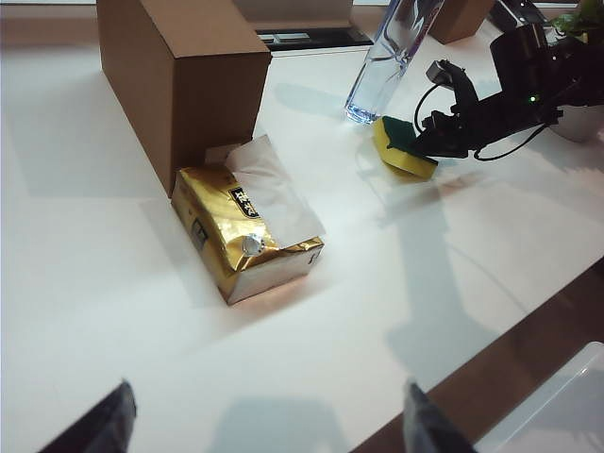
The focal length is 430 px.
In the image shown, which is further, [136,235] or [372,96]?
[372,96]

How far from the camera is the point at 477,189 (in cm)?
66.3

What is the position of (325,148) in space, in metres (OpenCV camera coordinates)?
(0.021, -0.113, 0.609)

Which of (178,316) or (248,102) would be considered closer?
(178,316)

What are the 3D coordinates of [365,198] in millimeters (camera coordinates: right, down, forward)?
(74, -39, 570)

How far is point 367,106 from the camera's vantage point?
653 millimetres

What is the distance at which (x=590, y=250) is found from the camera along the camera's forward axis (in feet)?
2.15

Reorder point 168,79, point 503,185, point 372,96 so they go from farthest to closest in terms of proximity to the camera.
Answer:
point 503,185 > point 372,96 > point 168,79

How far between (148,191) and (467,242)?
1.339 feet

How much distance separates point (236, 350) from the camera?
389mm

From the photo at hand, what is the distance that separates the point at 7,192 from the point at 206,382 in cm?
26.9

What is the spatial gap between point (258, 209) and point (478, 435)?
0.30 metres

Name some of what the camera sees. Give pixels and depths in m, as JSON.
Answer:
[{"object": "pale bin", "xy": [566, 407], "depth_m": 0.466}, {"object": "tissue pack", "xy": [247, 231], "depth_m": 0.397}]

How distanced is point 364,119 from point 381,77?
0.239ft

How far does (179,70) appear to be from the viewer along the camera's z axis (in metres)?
0.35

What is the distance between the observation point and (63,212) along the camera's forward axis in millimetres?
421

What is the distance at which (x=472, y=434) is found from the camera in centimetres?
41.4

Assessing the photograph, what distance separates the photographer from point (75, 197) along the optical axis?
1.428ft
